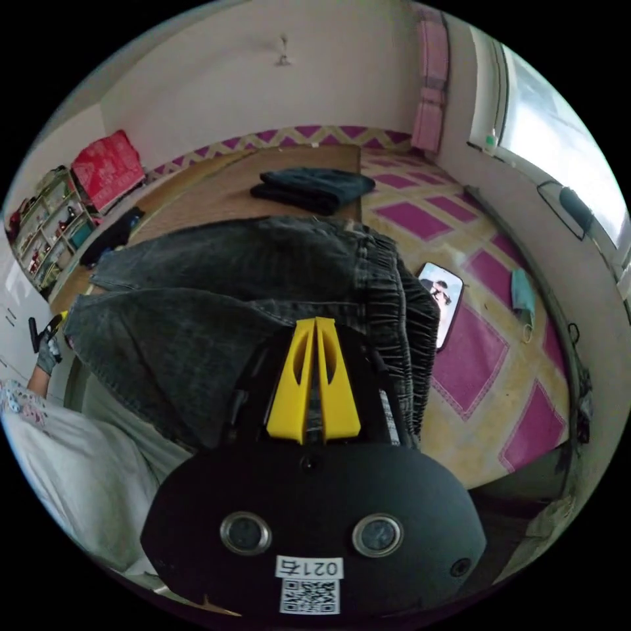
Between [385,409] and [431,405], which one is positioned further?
[431,405]

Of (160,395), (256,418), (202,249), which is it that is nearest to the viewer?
(256,418)

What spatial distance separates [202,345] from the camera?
0.264 m

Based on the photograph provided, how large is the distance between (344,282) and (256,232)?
0.289 metres

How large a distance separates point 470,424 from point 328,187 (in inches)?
25.44

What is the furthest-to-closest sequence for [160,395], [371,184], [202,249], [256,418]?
[371,184] > [202,249] > [160,395] > [256,418]

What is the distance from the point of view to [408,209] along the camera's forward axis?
1.775 ft

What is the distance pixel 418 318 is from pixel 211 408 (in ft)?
1.068

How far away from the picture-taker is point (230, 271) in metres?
0.374

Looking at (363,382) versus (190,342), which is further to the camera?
(190,342)

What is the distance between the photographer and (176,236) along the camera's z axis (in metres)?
0.485

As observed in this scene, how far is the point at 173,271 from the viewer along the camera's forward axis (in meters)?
0.394

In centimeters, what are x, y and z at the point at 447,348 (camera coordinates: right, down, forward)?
(22.6, 4.7, 27.9)

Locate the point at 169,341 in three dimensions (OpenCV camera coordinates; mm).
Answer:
(-261, 35, 264)

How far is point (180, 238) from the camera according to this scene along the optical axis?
1.547 feet

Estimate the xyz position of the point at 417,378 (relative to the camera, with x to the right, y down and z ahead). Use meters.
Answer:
(0.134, 0.078, 0.228)

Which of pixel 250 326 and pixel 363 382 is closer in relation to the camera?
pixel 363 382

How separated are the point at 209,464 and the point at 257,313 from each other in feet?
0.825

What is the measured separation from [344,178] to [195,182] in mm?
1146

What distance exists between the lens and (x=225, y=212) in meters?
0.555

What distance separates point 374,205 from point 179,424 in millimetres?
757

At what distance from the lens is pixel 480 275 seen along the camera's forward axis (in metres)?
0.375

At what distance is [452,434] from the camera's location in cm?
20.6
